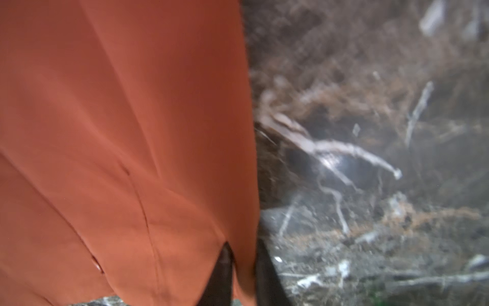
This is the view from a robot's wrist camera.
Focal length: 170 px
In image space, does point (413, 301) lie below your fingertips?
Yes.
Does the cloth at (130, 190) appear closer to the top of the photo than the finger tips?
Yes.
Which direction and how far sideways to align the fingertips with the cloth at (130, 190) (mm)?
73 mm left or so.
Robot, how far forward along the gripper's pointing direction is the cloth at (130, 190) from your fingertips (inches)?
1.0 in from the fingertips.
